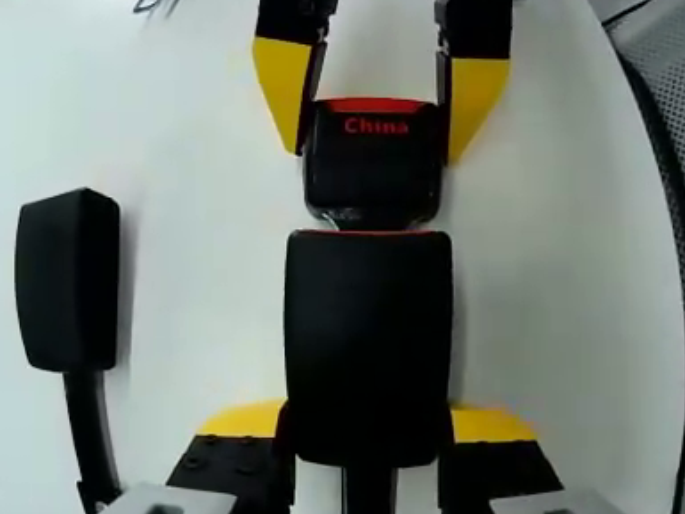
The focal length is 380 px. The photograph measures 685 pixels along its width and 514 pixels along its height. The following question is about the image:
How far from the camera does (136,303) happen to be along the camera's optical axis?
14.5 cm

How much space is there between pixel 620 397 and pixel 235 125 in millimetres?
209

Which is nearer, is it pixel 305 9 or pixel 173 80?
pixel 305 9

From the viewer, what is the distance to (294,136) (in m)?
0.14

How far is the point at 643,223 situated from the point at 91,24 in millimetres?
370

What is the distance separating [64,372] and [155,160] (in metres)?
0.11

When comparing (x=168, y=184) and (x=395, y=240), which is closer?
(x=395, y=240)

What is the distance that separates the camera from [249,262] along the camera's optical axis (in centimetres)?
14.5

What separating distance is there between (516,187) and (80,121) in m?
0.23

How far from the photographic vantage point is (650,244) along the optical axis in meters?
0.13

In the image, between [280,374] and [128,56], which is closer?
[280,374]

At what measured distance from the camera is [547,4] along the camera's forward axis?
0.547 feet

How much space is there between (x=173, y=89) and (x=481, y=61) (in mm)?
150

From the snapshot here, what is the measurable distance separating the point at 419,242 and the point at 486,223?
0.160 ft

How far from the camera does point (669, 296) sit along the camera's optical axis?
12.7 centimetres

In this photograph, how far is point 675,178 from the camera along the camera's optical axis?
0.14 metres

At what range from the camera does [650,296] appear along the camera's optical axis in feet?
0.42

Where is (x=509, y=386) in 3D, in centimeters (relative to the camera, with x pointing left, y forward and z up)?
(-6.2, 12.8, -5.1)

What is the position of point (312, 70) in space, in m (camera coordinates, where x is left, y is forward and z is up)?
(0.011, 0.117, 0.064)

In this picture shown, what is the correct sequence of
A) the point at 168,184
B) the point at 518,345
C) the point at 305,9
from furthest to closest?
the point at 168,184 > the point at 518,345 > the point at 305,9

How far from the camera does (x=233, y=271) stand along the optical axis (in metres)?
0.14

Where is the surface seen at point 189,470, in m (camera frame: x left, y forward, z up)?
(0.034, 0.069, -0.047)

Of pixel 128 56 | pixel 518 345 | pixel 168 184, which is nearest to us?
pixel 518 345
